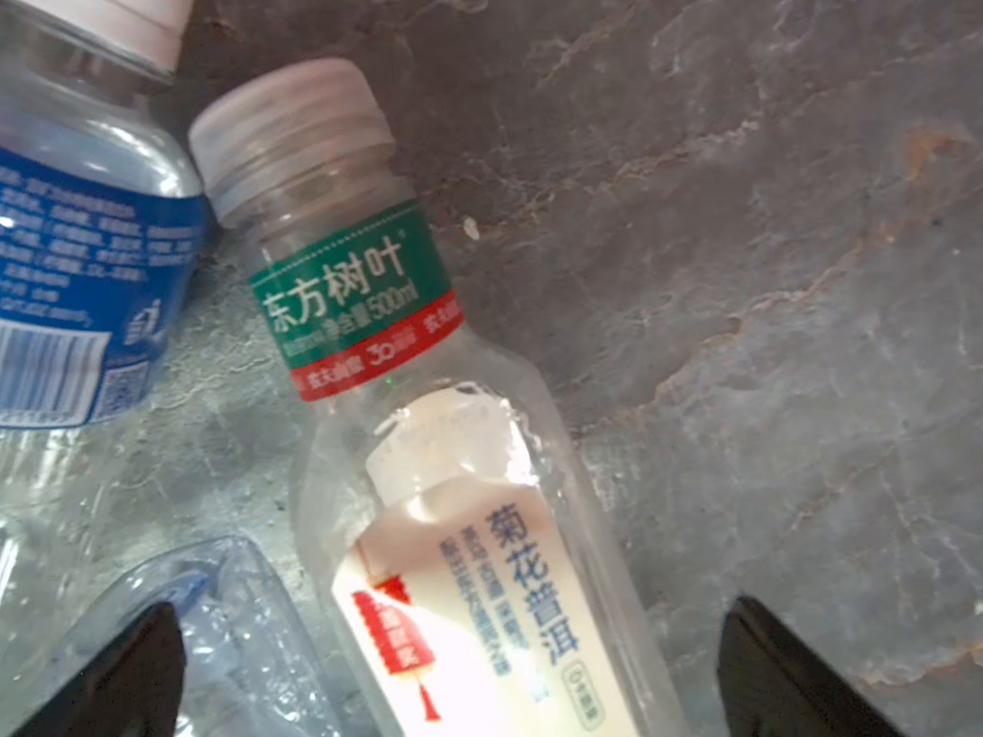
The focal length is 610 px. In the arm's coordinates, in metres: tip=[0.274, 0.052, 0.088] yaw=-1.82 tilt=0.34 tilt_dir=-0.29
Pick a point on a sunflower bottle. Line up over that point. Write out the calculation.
Sunflower bottle: at (463, 561)
Spot straight below the gripper: (436, 571)
Gap right in the picture ≈ 0.005 m
Gap up in the picture ≈ 0.000 m
Picture right, in the arm's axes = (cos(yaw), sin(yaw)) = (cos(-1.82), sin(-1.82)) = (-0.247, -0.969)
Picture up, in the arm's axes = (-sin(yaw), cos(yaw)) = (0.969, -0.247)
Move = gap right * picture right + gap up * picture up = 0.005 * (-0.247, -0.969) + 0.000 * (0.969, -0.247) = (-0.001, -0.005) m
Goal = tip + move = (0.274, 0.052) + (-0.001, -0.005) = (0.273, 0.047) m
Distance to move = sqrt((-0.001)^2 + (-0.005)^2) = 0.005 m
Lined up before moving (within 0.02 m)? 0.005 < 0.02, so yes
